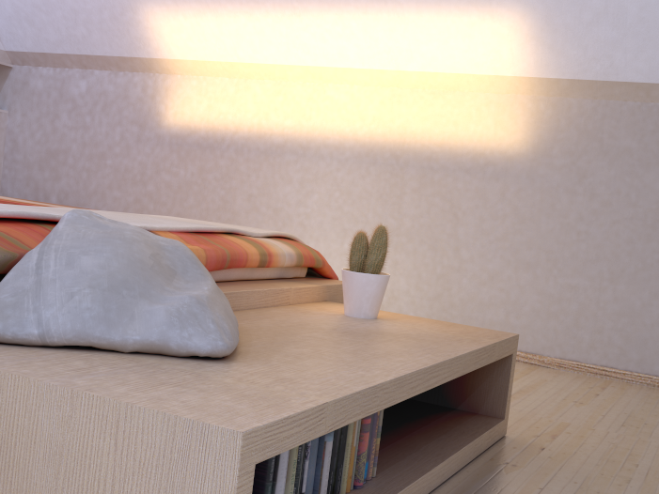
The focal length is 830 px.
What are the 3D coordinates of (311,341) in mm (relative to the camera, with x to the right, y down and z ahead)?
(-40, 214, 1891)

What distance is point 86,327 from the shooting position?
150 centimetres

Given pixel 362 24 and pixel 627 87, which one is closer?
pixel 627 87

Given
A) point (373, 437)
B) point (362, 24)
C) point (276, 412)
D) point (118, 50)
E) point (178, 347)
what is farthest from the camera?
point (118, 50)

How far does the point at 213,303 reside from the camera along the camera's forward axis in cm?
166

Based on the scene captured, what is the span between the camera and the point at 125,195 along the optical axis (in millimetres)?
4885

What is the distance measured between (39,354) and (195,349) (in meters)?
0.26

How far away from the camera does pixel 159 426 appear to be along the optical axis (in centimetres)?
117

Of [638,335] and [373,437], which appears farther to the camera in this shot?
[638,335]

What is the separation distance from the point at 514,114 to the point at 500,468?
216 centimetres

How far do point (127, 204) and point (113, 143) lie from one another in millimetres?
370

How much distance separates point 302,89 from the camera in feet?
14.3

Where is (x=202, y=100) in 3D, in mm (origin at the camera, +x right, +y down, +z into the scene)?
(-695, -805, 4650)

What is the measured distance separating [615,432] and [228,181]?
2605mm

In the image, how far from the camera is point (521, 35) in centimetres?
363

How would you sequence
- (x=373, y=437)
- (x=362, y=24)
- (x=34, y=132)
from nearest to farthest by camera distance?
(x=373, y=437), (x=362, y=24), (x=34, y=132)

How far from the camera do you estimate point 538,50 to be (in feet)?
12.0

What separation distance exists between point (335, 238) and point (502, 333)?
6.40ft

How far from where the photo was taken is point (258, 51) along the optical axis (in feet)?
14.3

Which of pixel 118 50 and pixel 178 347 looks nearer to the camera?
pixel 178 347

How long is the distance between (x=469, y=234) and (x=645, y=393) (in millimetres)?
1092

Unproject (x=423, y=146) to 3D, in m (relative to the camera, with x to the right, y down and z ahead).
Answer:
(0.46, -0.49, 4.06)

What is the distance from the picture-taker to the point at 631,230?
361cm
